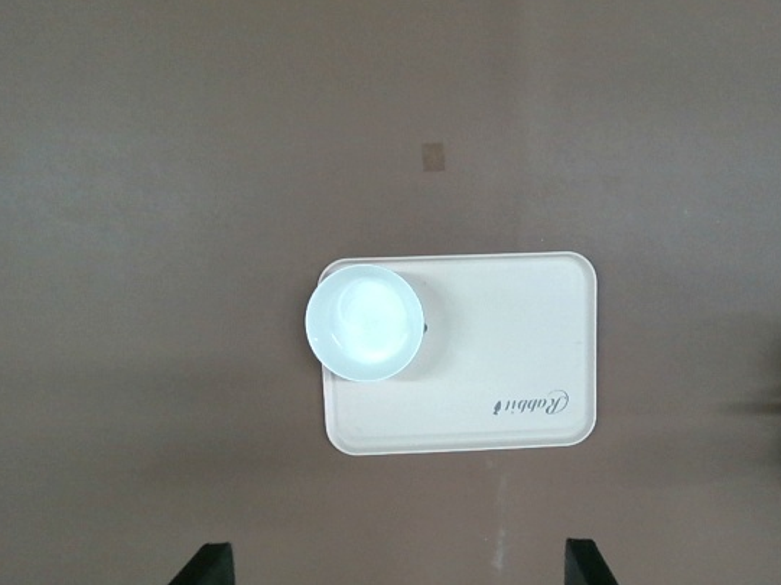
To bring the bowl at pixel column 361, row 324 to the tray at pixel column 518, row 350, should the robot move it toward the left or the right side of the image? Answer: right
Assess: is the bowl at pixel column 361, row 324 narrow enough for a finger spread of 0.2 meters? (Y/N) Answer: Y
